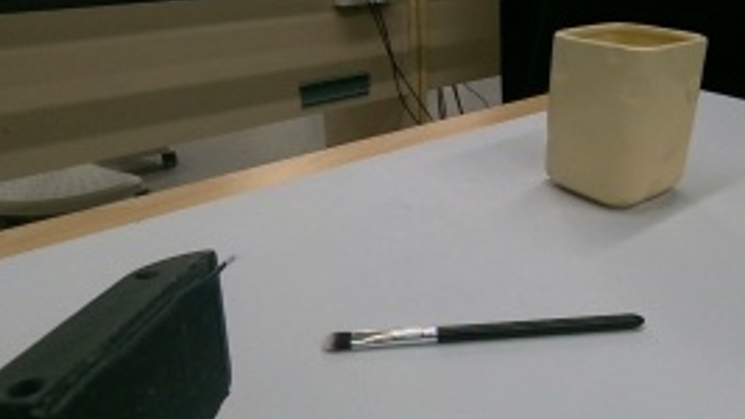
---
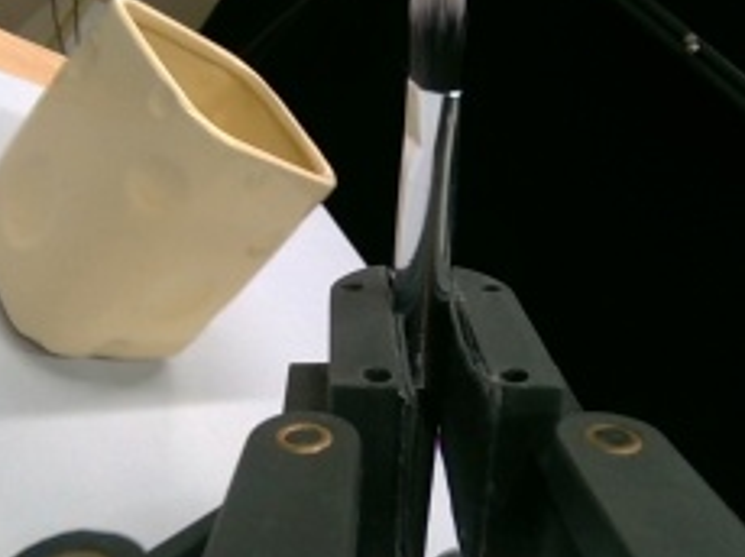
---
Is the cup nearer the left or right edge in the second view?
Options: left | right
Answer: left
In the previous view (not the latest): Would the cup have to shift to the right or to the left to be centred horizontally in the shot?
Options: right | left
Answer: left
